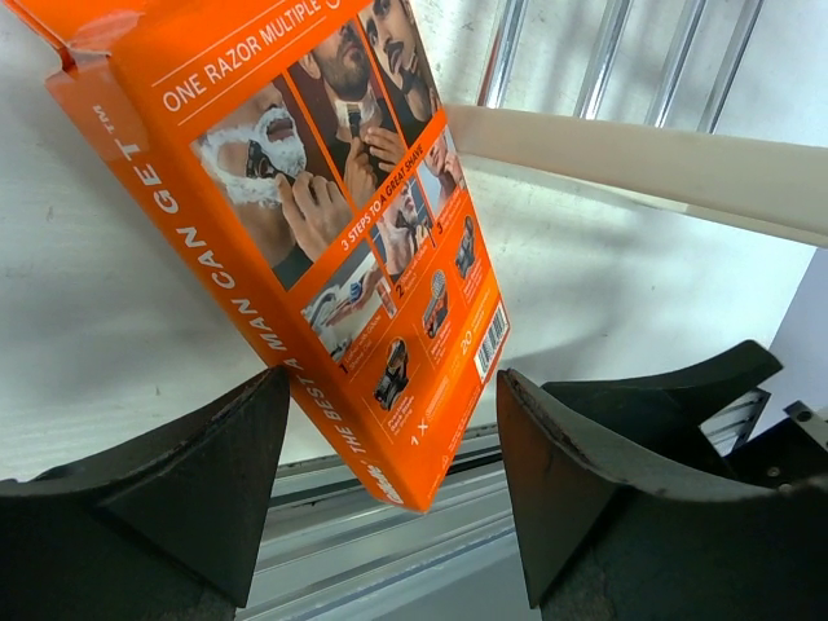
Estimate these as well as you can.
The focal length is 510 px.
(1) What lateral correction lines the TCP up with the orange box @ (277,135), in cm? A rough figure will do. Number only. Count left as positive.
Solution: 3
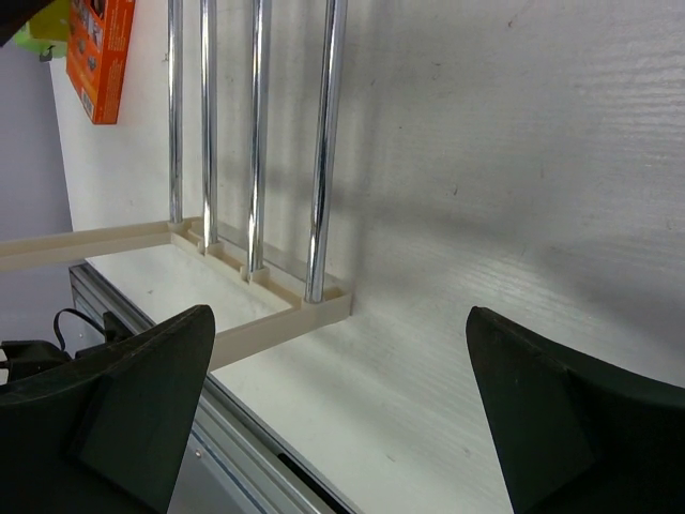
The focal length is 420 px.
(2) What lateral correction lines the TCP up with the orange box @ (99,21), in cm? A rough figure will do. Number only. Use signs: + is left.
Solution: 22
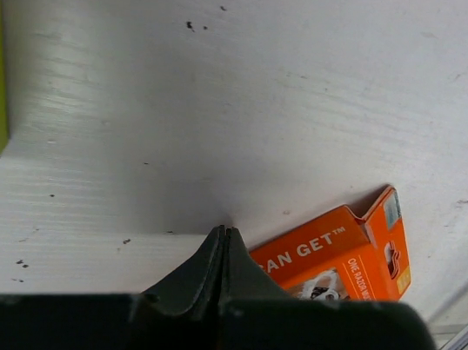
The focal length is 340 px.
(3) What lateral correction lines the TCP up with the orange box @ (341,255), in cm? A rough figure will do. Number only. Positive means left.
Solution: -5
